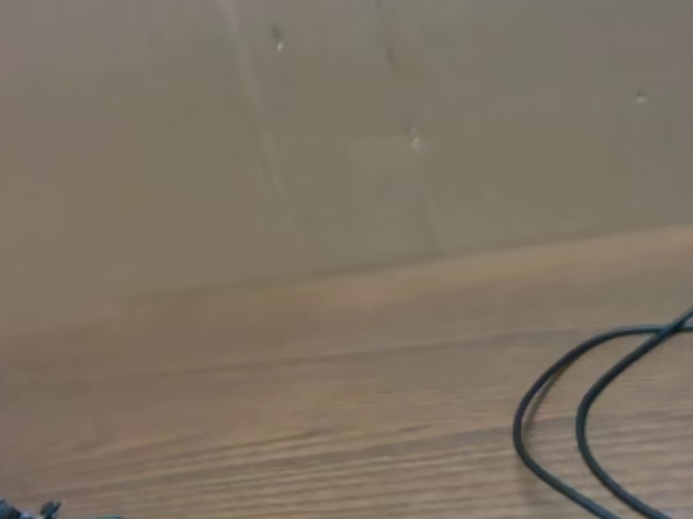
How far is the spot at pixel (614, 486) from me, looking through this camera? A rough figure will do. Approx. 0.32 m.
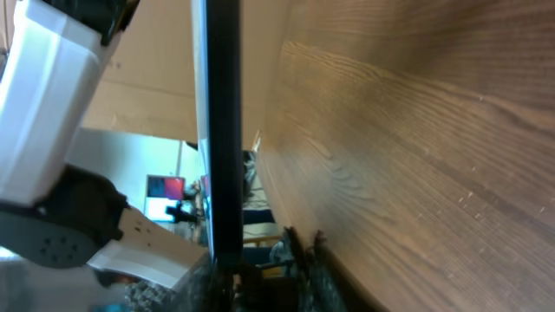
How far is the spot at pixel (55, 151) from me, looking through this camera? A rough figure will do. Approx. 0.25 m.
